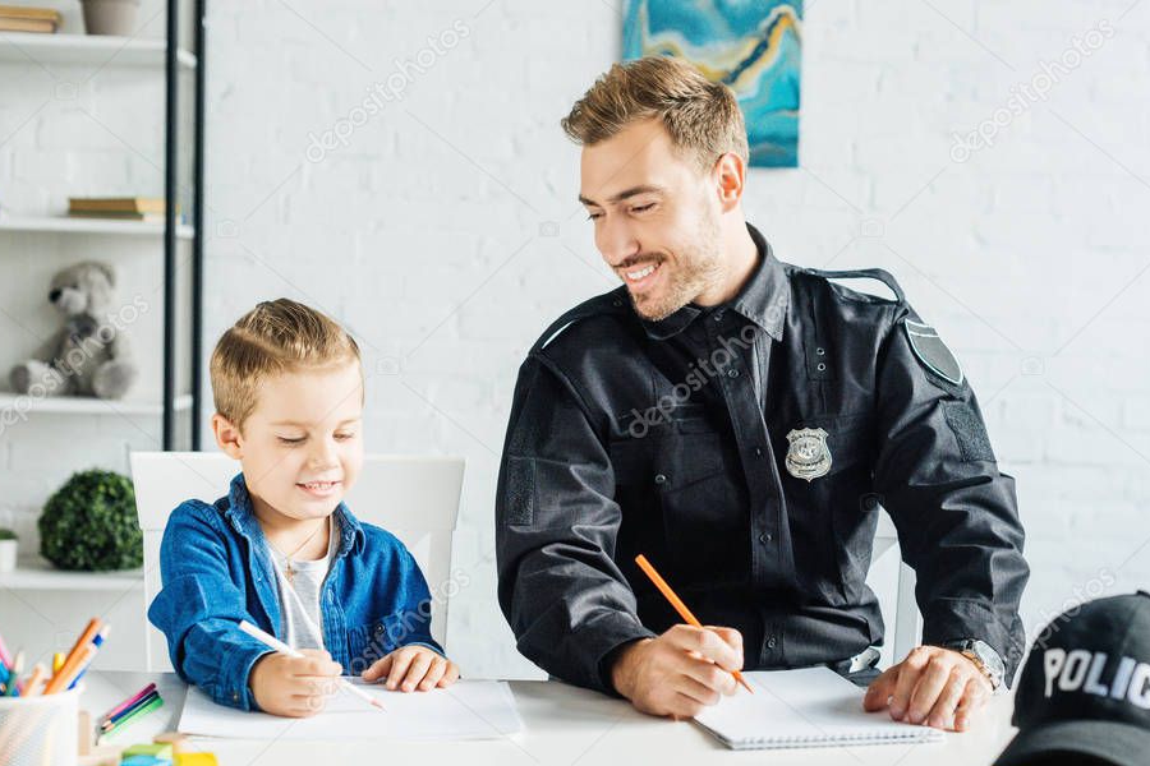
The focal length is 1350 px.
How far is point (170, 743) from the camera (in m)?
1.02
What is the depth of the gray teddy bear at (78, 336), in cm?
266.2
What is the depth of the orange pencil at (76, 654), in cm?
90.5
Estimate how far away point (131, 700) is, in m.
1.11
